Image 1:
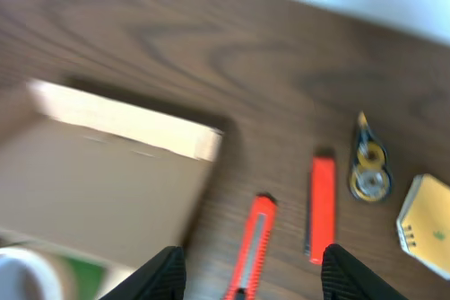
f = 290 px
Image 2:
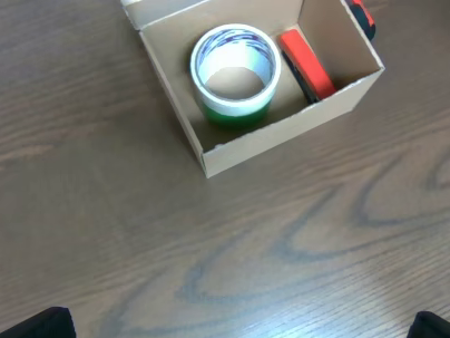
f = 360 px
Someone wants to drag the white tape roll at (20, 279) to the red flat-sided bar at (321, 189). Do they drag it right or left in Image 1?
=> Right.
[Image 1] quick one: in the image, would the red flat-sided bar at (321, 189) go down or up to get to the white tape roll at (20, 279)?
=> Down.
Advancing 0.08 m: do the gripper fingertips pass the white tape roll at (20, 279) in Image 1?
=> Nope.
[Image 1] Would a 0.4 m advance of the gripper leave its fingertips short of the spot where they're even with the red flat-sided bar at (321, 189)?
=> Nope.
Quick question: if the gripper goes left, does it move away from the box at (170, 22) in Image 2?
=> Nope.
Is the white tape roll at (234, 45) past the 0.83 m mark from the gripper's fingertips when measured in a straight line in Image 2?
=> Nope.
